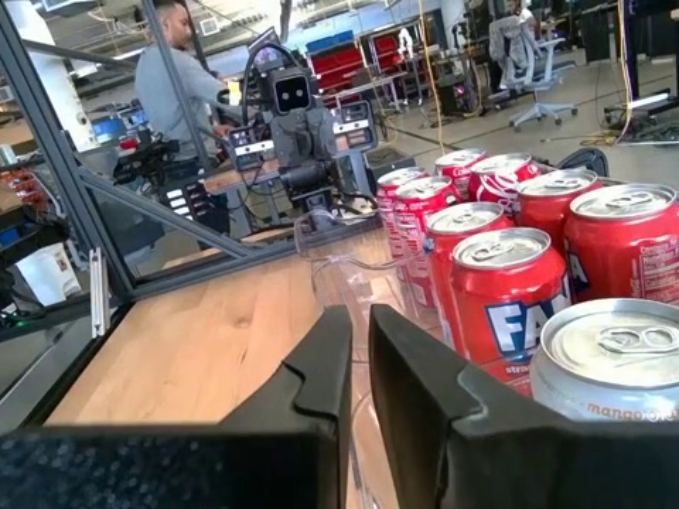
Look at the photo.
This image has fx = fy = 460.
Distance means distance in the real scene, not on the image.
> So how far is the spot at pixel (661, 280) from the spot at pixel (125, 48)? Answer in a sentence.
The spot at pixel (125, 48) lies at a distance from the spot at pixel (661, 280) of about 4.71m.
> Which has more distance from the camera: the spot at pixel (132, 440) or the spot at pixel (125, 48)? Answer in a sentence.
Looking at the spot at pixel (125, 48) and the spot at pixel (132, 440), the one further back is the spot at pixel (125, 48).
> Please give distance of the spot at pixel (132, 440) from the spot at pixel (258, 280). Answer in a sentence.
The real-world distance between the spot at pixel (132, 440) and the spot at pixel (258, 280) is approximately 0.67m.
> I'm trying to figure out how much farther back the spot at pixel (258, 280) is than the spot at pixel (120, 417). Any idea? Answer in a sentence.
From the viewpoint, the spot at pixel (258, 280) is farther than the spot at pixel (120, 417) by approximately 0.25m.
> camera to the spot at pixel (310, 243) distance pls
Answer in a sentence.
The camera is separated from the spot at pixel (310, 243) by 0.73m.
> What is the depth value of the spot at pixel (661, 280)? Answer in a sentence.
The spot at pixel (661, 280) appears at a camera distance of 0.27m.
> Using depth, how far is the spot at pixel (120, 417) from the spot at pixel (164, 92)? Answer in a sentence.
The real-world distance between the spot at pixel (120, 417) and the spot at pixel (164, 92) is approximately 1.96m.
